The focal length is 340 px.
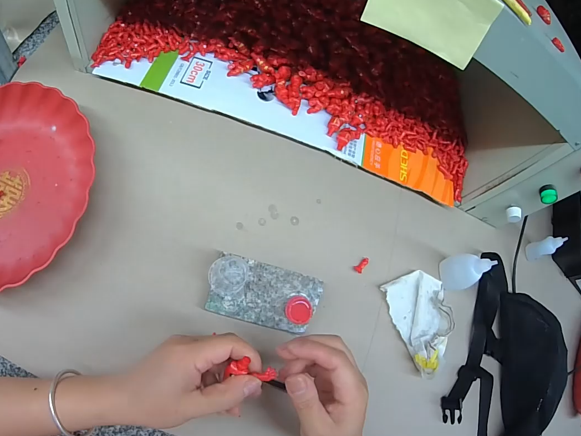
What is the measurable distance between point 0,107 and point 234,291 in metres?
0.369

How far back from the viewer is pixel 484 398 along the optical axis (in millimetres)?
417

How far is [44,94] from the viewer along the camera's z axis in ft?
0.981

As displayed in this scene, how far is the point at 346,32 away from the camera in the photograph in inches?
18.79

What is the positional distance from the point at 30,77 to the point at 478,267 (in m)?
0.654

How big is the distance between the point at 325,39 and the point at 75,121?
36.1 centimetres

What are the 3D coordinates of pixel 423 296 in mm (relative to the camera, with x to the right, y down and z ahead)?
(178, 97, 414)

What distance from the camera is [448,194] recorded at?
0.479 meters

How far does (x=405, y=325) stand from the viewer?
1.321 feet

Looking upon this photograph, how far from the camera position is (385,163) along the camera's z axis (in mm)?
456

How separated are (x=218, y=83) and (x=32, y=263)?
313 millimetres

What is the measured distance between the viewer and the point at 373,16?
0.236 metres

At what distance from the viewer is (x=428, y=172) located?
0.479 metres

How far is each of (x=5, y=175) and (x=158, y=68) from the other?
23.6 centimetres

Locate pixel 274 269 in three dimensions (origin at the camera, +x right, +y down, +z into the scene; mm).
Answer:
(-16, 52, 349)

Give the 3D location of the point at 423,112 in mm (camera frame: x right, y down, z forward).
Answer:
(219, -164, 500)

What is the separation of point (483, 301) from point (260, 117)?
41.4 cm

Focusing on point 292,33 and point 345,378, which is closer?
point 345,378

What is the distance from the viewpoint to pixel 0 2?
14.23 inches
